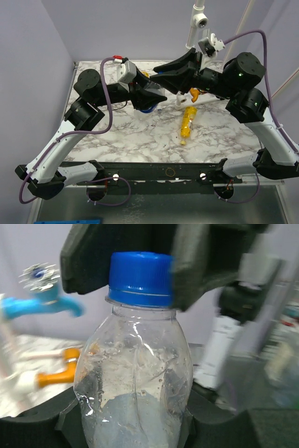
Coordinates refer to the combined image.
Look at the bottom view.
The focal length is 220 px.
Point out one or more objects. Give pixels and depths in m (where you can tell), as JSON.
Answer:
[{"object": "blue ribbed bottle cap", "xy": [141, 277], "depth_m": 0.073}, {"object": "orange tap", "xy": [57, 378], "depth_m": 0.371}, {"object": "clear bottle", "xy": [133, 377]}, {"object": "blue tap", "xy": [47, 305], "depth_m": 0.263}]

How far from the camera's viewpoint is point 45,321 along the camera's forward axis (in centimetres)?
91.0

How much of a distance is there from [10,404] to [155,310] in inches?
29.71

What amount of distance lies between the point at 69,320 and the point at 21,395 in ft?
1.872

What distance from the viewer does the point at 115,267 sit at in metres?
0.078

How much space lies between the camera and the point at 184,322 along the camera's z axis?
854mm

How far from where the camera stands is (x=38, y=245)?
71.1 cm

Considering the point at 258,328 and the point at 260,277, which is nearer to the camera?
the point at 260,277

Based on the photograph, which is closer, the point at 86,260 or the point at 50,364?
the point at 86,260

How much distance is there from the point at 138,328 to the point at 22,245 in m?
0.819

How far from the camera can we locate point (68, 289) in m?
0.067

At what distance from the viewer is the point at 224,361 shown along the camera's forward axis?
0.519 meters

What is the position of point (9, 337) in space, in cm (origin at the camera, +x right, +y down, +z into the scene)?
(-48.4, 0.3, 72.2)

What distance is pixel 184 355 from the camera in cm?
8.9

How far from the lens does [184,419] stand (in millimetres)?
78

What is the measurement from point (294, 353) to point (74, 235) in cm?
77.2

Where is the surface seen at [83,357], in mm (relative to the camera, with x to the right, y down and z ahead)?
(-28, 9, 91)

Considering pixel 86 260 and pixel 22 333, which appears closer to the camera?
pixel 86 260
